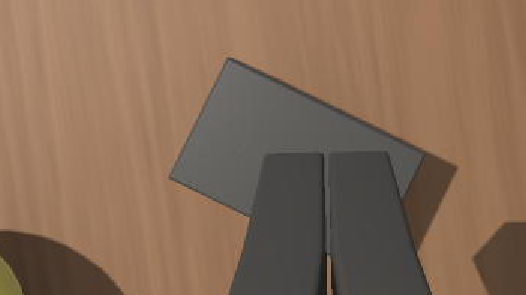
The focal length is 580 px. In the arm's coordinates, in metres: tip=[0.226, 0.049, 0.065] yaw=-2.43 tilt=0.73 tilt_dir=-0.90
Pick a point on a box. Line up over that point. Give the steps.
Box: pixel (273, 125)
Where the gripper would land if lowered straight down: (318, 148)
Gap right in the image ≈ -0.013 m
Gap up in the image ≈ 0.007 m
Image right, in the arm's axes = (cos(yaw), sin(yaw)) = (cos(-2.43), sin(-2.43)) = (-0.757, -0.653)
Image up, in the arm's axes = (-sin(yaw), cos(yaw)) = (0.653, -0.757)
Move = gap right * image right + gap up * image up = -0.013 * (-0.757, -0.653) + 0.007 * (0.653, -0.757) = (0.014, 0.003) m
New position = tip + move = (0.226, 0.049) + (0.014, 0.003) = (0.240, 0.052) m
Distance to move = sqrt(0.014^2 + 0.003^2) = 0.014 m
Lined up to begin with (within 0.02 m)? 0.014 < 0.02, so yes
